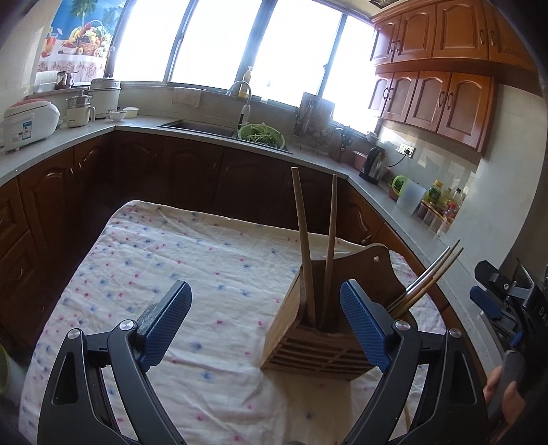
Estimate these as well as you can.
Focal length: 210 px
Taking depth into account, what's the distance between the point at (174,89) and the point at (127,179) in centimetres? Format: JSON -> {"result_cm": 80.4}
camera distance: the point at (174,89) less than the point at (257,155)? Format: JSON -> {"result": false}
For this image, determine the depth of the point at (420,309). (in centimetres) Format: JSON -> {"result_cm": 38.5}
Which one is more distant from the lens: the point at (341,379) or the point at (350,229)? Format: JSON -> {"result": "point at (350,229)"}
